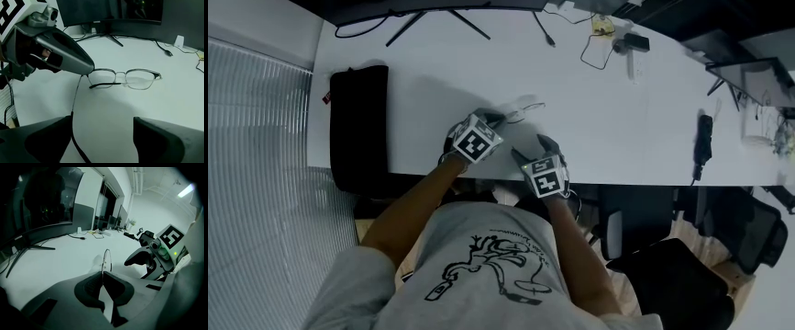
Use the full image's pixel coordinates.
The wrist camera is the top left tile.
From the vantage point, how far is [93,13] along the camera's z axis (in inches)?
14.64

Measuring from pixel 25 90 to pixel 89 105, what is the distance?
0.784 ft

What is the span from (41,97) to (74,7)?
1.713ft

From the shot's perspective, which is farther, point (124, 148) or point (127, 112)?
point (127, 112)

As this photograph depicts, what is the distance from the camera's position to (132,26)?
0.408 meters

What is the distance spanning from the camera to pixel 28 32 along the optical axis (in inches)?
3.08

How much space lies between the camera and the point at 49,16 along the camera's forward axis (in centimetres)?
10.4

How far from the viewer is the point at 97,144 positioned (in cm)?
11.3

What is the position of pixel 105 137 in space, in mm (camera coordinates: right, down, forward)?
(5, 86, 119)

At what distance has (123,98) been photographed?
17.1 cm

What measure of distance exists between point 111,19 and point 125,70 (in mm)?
293

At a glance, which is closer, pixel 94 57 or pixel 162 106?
pixel 162 106

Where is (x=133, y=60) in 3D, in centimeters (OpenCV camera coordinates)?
(10.6, -7.2, 27.4)

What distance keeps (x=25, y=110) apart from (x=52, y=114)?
9.5 centimetres

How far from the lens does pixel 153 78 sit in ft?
0.652

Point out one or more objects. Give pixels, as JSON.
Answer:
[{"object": "white table", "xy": [188, 116]}]

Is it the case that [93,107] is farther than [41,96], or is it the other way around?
[41,96]

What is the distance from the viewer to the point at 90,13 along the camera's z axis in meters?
0.377
